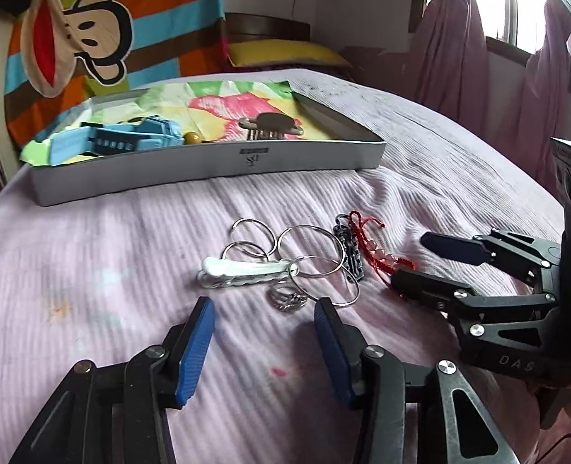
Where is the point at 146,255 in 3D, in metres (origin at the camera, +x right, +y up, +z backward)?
(-0.077, -0.013, -0.127)

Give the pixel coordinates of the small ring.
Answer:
[289,300]

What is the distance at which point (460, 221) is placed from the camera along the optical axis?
0.693 ft

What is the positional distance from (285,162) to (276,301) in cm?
13.1

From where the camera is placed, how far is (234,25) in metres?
1.218

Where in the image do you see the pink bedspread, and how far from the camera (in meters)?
(61, 264), 0.098 meters

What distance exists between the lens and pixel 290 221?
18.1 cm

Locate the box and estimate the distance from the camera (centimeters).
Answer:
[210, 165], 18.4 centimeters

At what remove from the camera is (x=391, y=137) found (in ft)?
1.105

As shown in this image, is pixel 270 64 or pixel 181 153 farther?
pixel 270 64

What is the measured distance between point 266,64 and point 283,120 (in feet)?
3.680

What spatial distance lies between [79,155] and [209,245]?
12.0cm

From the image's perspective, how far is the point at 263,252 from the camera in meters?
0.153

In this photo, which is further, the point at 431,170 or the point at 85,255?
the point at 431,170

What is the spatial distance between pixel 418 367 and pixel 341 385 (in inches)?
1.11

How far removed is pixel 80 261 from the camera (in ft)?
0.347

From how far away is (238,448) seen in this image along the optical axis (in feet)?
0.206

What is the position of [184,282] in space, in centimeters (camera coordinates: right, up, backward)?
(-5.1, -2.6, -12.0)

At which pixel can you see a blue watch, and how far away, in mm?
(119, 138), 137 mm

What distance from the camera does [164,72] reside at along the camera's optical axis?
1071 mm

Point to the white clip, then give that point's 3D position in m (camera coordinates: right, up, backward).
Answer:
(245, 273), at (-0.020, -0.022, -0.130)

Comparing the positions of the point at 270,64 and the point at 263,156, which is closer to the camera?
the point at 263,156
